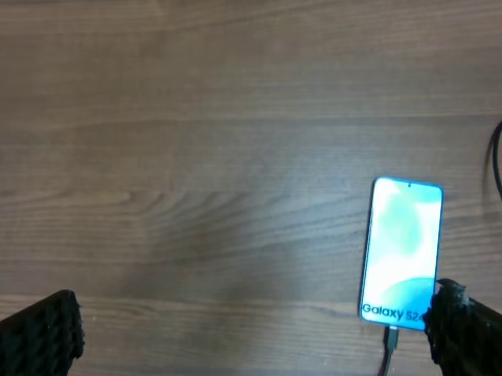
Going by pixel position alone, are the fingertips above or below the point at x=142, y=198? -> Below
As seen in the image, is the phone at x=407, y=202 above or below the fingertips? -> Above
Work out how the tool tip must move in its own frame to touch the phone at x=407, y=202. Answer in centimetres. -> Right 18.0 cm, then down 10.6 cm, then forward 26.0 cm
